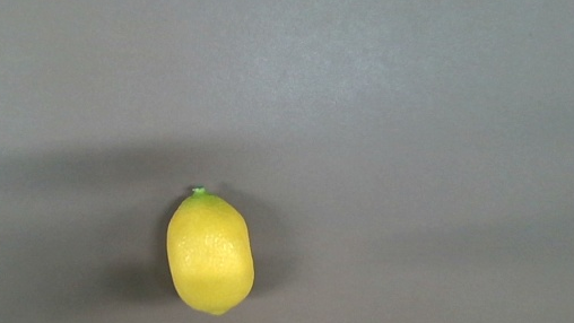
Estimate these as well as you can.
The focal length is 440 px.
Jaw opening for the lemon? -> 56mm
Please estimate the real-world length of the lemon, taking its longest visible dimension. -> 94mm
